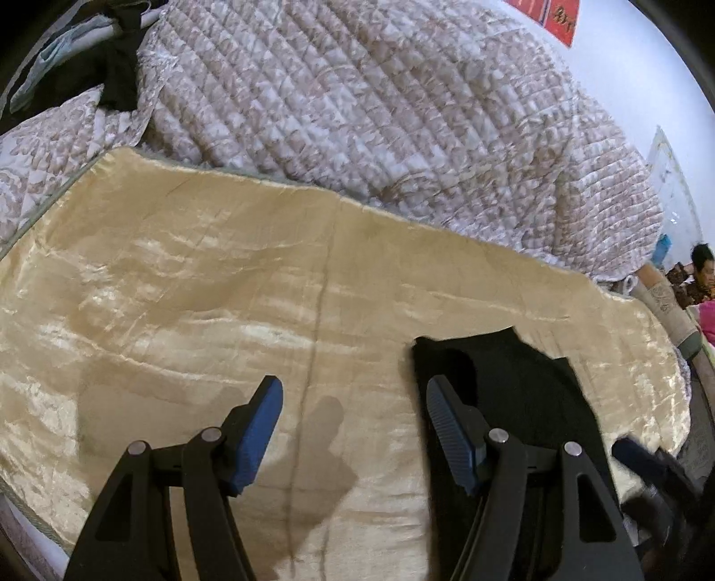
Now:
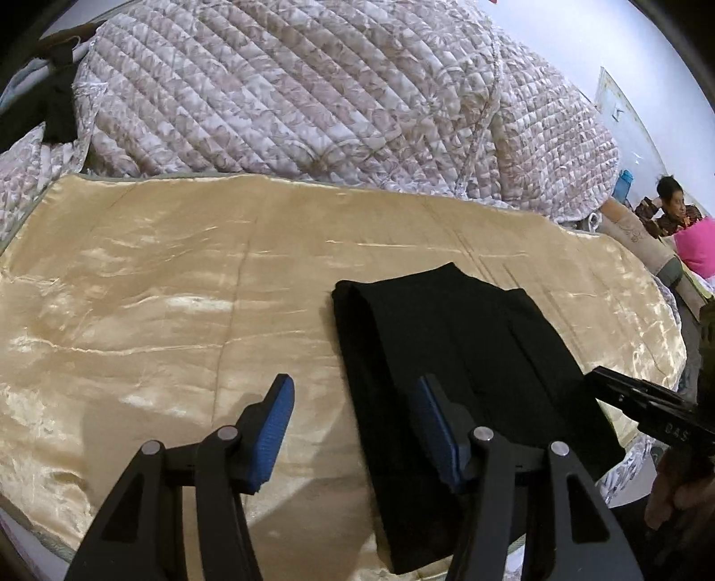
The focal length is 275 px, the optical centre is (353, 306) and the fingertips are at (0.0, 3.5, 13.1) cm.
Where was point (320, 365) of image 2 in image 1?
[400, 422]
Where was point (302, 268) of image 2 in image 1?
[381, 313]
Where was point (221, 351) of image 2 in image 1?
[304, 396]
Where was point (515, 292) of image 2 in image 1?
[560, 361]
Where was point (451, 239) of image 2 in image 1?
[508, 297]
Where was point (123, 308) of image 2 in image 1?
[185, 323]
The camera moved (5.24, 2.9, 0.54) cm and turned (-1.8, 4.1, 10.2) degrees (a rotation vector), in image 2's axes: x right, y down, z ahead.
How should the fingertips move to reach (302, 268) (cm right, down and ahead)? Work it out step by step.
In image 1: (381, 313)
Lens distortion: small
Without the rotation = (381, 313) rotated by (1.8, -4.1, -10.2) degrees = (361, 301)
Disparity in x = 361 - 302 = 59 px
Pixels from centre = 361 - 353 = 8 px
Depth = (focal length * move right - pixels from centre * move ahead) / disparity = (275 * 5.24 - 8 * 0.54) / 59 = (1441 - 4.32) / 59 = 1436.68 / 59 = 24.4 cm
Right of the camera = (x - centre x) * depth / focal length = (302 - 353) * 24.4 / 275 = -4.5 cm
Down from the camera = (y - centre y) * depth / focal length = (268 - 306) * 24.4 / 275 = -3.4 cm
Offset = (right, down, depth) - fingertips = (-4.5, -3.4, 24.4) - (0.0, 3.5, 13.1) = (-4.5, -6.9, 11.3) cm
Between the fingers? no
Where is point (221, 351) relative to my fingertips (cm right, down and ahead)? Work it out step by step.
In image 1: (304, 396)
Lens distortion: too large to triangulate
Depth by eye ~ 16.3 cm
Right of the camera ~ -8.5 cm
Down from the camera ~ 2.9 cm
Offset = (right, down, depth) - fingertips = (-8.5, 2.9, 16.3) - (0.0, 3.5, 13.1) = (-8.5, -0.6, 3.2) cm
Between the fingers? no
